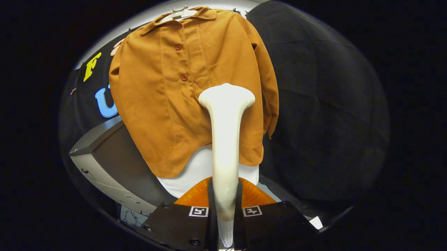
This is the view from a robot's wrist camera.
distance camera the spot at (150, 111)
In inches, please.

8.7

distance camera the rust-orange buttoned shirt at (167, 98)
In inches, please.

8.9

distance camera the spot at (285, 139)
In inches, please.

26.1

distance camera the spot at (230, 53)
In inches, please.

8.5

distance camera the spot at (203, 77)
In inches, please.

8.9

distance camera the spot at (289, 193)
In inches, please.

26.3

